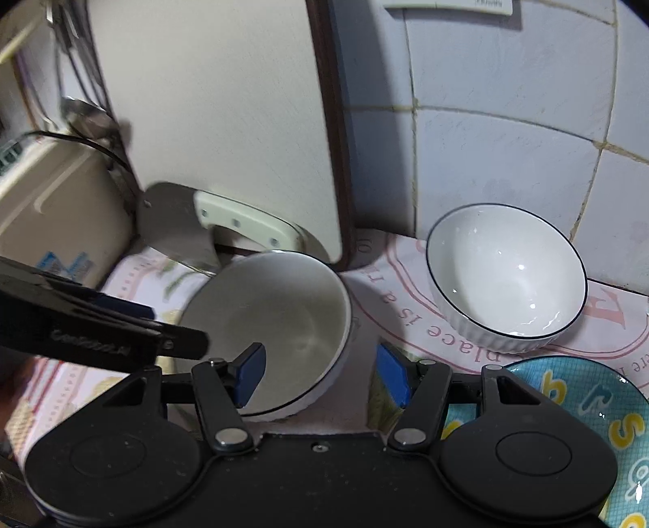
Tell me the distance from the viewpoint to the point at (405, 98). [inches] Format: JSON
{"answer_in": 7.2}
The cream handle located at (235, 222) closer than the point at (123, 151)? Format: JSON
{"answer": true}
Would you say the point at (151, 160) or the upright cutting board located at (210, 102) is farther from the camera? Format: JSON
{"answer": "point at (151, 160)"}
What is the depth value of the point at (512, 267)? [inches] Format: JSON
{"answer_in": 7.8}
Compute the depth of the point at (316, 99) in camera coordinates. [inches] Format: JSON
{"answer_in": 6.5}
